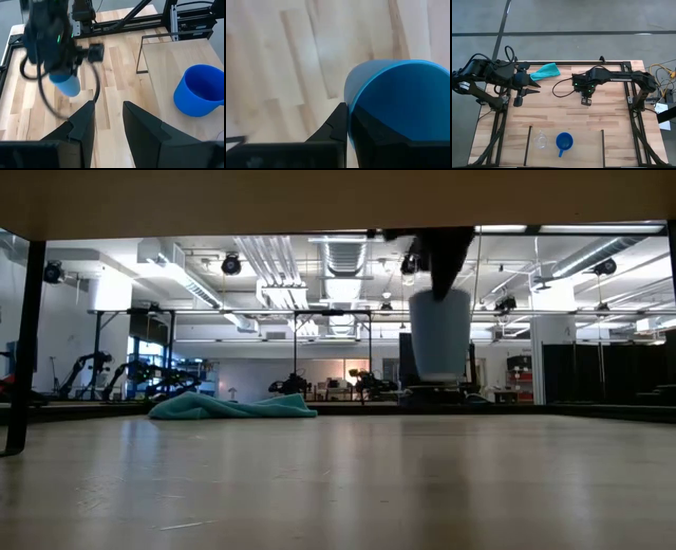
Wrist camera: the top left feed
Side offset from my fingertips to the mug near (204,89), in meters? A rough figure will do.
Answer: 0.24 meters to the right.
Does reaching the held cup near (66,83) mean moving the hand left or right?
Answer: Left.
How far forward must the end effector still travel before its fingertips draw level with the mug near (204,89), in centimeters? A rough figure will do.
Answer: 24 centimeters.
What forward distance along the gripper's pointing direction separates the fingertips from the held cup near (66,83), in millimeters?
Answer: 319 millimeters.
